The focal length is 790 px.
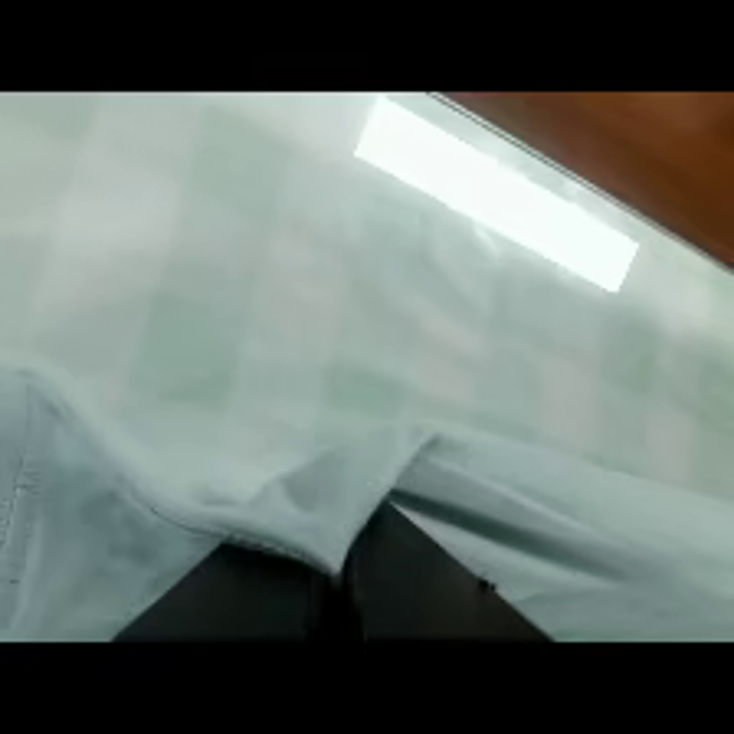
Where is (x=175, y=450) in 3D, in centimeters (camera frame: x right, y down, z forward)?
(-6.0, 2.6, 28.5)

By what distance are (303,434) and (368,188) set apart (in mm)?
110

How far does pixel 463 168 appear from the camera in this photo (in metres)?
0.365

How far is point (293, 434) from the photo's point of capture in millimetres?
310

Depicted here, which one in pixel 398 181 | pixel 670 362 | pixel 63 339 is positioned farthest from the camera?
pixel 670 362

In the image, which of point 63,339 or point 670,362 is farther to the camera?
point 670,362

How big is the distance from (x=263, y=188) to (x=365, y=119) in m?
0.061

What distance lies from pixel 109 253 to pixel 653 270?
286 millimetres

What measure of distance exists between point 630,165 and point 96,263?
0.288 m

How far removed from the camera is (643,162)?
0.424m

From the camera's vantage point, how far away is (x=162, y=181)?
29.4 cm

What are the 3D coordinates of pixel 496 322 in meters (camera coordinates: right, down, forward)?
(0.071, -0.026, 0.365)

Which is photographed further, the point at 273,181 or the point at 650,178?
the point at 650,178

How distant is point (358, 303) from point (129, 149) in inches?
4.26

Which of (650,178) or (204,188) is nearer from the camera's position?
(204,188)

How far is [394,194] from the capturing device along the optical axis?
1.131 feet

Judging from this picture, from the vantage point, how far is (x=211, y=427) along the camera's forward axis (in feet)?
0.963

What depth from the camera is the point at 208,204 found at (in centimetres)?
30.2

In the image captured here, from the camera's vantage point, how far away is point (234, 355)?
0.301 metres

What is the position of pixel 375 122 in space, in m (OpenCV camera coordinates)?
(0.014, -0.112, 0.343)

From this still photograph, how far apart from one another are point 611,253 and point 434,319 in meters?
0.120

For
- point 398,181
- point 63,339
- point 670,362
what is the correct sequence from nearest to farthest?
1. point 63,339
2. point 398,181
3. point 670,362

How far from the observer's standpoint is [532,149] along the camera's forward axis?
38.7cm
